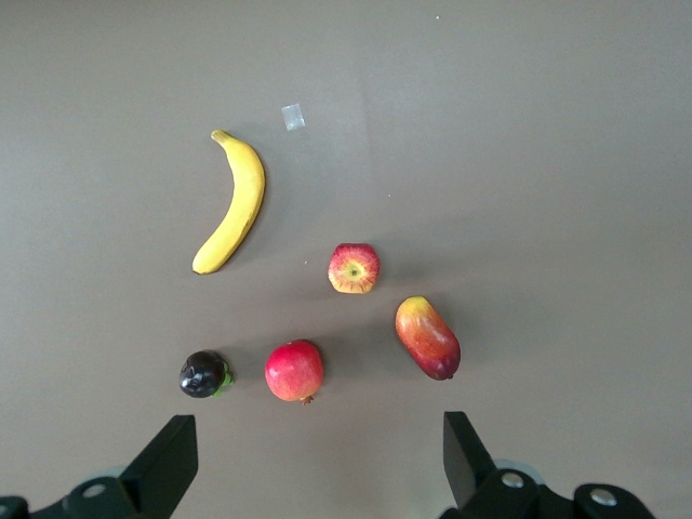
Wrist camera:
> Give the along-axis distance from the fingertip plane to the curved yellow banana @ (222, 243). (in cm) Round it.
38 cm.
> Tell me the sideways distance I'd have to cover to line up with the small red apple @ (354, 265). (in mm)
15 mm right.
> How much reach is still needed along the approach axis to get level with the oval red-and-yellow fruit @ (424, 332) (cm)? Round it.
37 cm.
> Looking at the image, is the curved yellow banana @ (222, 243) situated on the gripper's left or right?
Left.
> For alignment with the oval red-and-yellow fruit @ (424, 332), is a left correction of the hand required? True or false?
False.
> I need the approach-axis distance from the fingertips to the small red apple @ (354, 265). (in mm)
355 mm.
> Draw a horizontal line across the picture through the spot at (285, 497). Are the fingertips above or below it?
Above.
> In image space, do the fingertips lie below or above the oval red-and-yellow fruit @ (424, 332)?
Below.
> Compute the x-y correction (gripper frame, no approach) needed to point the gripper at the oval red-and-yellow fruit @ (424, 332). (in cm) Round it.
11 cm right and 6 cm down.
